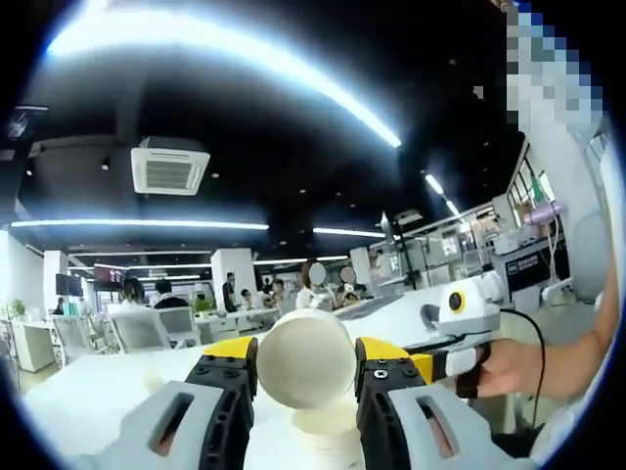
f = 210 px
Length of the straight line joining point column 242, row 119 and point column 183, row 362 in m? Number only.

2.11

Estimate the distance between the camera and point column 419, row 179. Answer in m. Number only.

3.63

point column 242, row 119 or point column 183, row 362 nearer to camera

point column 183, row 362

Which of these two is further from the camera: point column 281, row 130, point column 348, row 209?

point column 348, row 209

Tell me the distance from the viewpoint to point column 164, row 97. Answer in m. Number only.

1.16

I want to know how far point column 350, row 229 is from the camera. Answer in m. Number only.

5.43

dist point column 419, row 179 to point column 281, row 130 in m? Number only.

2.96

